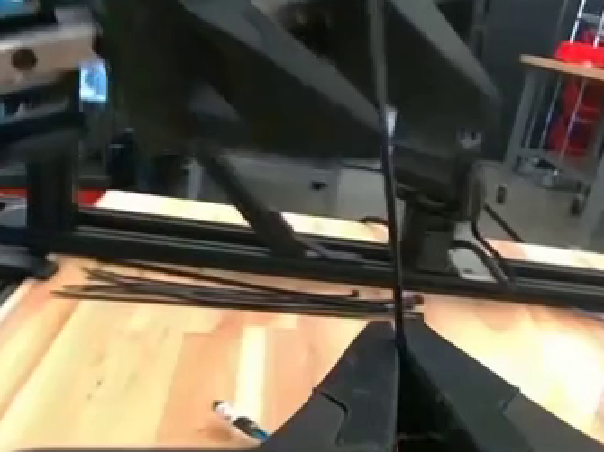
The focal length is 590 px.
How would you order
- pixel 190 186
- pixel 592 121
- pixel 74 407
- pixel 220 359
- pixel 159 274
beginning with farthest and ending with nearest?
pixel 592 121
pixel 190 186
pixel 159 274
pixel 220 359
pixel 74 407

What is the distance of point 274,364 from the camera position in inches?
17.00

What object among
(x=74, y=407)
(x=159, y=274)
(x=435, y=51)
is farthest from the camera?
(x=159, y=274)

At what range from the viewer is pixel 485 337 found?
1.679 ft

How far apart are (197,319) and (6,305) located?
143 mm

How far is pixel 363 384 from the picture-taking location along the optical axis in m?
0.075

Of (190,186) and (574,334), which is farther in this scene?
(190,186)

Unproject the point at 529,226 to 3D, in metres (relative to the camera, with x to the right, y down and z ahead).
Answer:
(1.279, 0.001, 3.207)

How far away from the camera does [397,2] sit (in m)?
0.151

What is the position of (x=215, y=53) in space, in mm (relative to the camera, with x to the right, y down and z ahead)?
(-21, -43, 149)

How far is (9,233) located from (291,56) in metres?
0.486

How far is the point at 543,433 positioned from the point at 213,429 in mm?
323

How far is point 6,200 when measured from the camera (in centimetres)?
58.5

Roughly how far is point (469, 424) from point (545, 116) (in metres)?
4.263

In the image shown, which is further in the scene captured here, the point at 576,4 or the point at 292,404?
the point at 576,4

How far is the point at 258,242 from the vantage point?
59.4cm

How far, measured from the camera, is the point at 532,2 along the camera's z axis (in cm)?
399.0

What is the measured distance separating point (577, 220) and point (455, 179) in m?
3.250

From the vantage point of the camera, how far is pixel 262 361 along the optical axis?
43.2 cm

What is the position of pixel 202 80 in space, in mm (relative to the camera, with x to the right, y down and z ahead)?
(-26, -39, 158)

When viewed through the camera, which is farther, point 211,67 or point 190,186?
point 190,186

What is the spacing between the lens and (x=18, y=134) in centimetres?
17.0

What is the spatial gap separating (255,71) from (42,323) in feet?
1.212
